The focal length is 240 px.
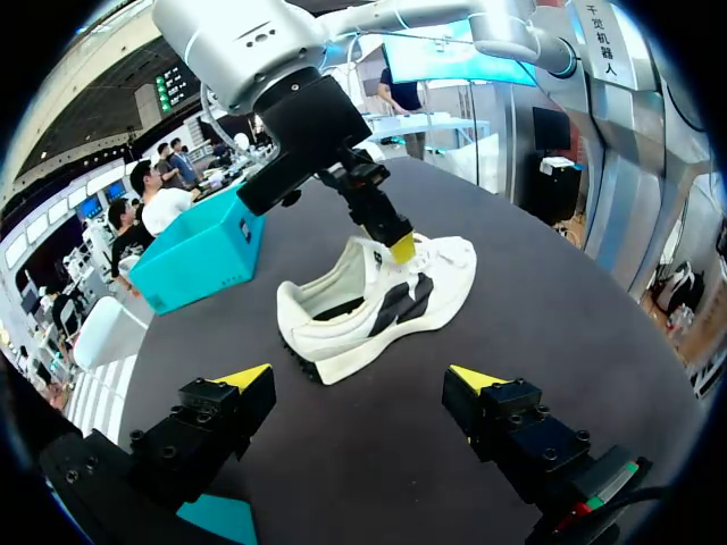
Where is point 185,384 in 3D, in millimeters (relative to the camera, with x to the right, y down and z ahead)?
(-284, 172, 283)

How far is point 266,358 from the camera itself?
1.011ft

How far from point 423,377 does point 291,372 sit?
0.164 meters

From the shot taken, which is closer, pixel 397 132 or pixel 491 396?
pixel 491 396

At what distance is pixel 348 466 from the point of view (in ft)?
0.605

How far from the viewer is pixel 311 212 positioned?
0.671 meters

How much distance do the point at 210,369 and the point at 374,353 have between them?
258 mm

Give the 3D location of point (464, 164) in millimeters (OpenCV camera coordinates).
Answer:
(941, -1045, 1885)

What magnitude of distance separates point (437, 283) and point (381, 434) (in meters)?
0.184

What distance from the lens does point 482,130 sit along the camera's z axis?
78.18 inches

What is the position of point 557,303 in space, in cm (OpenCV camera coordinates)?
(29.1, 3.8, 26.9)

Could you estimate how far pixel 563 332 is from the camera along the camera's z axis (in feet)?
0.765

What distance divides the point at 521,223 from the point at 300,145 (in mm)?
495

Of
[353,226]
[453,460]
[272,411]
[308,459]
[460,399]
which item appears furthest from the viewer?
[353,226]

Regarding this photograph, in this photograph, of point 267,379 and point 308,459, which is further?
point 308,459

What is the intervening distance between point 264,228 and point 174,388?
50.7 cm

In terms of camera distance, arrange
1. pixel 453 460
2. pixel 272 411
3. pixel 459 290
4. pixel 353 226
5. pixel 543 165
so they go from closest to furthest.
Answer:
pixel 453 460
pixel 272 411
pixel 459 290
pixel 353 226
pixel 543 165

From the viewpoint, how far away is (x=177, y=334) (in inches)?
14.89

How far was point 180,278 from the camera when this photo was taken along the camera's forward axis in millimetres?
408

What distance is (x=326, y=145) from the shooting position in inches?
5.94

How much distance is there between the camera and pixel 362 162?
16.1cm

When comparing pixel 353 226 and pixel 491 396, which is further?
pixel 353 226

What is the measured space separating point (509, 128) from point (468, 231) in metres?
1.581
